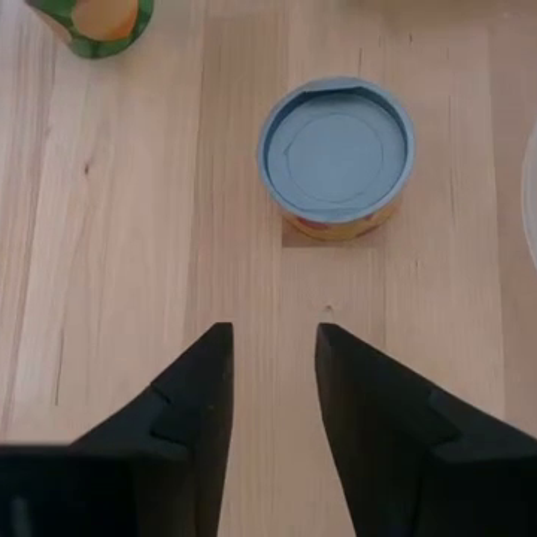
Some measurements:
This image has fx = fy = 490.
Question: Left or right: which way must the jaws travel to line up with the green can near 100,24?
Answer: Left

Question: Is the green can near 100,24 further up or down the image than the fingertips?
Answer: Up

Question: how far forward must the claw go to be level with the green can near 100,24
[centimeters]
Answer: 19 cm

